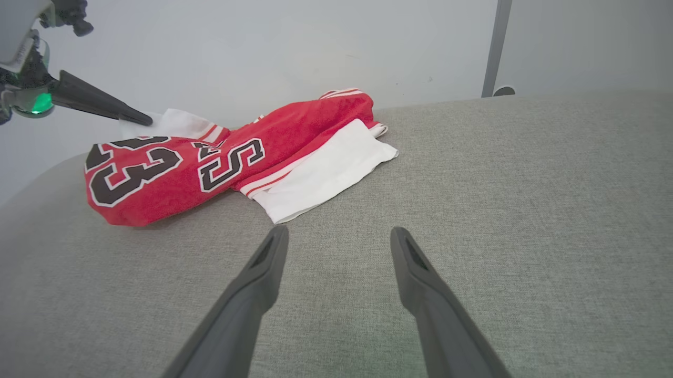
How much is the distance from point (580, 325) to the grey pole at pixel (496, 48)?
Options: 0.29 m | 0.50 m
0.50 m
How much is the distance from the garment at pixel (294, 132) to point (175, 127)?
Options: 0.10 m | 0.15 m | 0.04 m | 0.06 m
0.15 m
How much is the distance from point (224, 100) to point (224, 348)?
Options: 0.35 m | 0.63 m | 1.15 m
0.63 m
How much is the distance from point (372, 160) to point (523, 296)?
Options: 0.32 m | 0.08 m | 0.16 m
0.16 m
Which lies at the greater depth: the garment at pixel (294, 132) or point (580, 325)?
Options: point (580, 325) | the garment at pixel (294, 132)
the garment at pixel (294, 132)
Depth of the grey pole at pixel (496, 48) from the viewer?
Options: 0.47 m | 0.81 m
0.47 m
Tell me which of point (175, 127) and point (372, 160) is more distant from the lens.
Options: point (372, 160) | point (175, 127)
point (175, 127)
